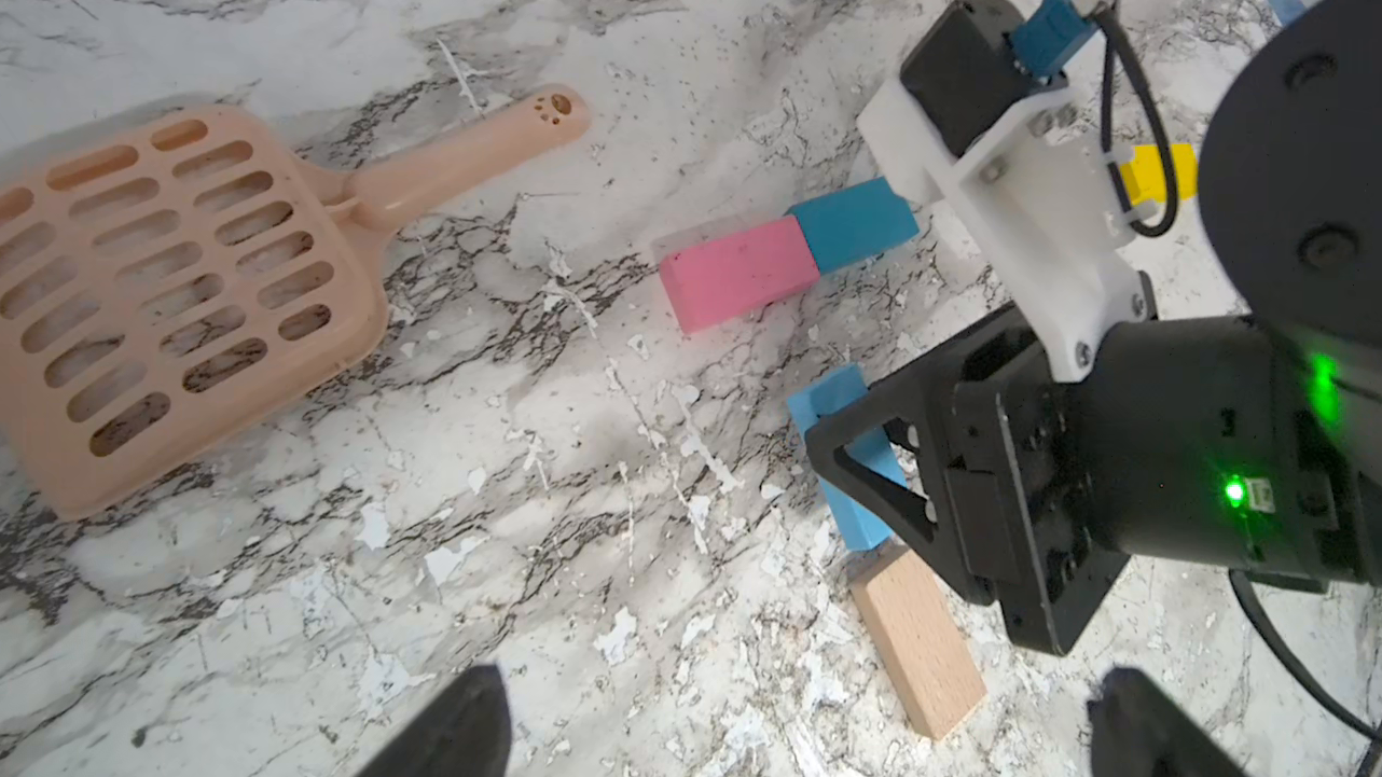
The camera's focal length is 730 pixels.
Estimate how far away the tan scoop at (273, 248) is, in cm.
20.9
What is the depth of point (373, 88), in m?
0.268
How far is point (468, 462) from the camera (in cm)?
24.5
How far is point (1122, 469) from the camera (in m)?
0.175
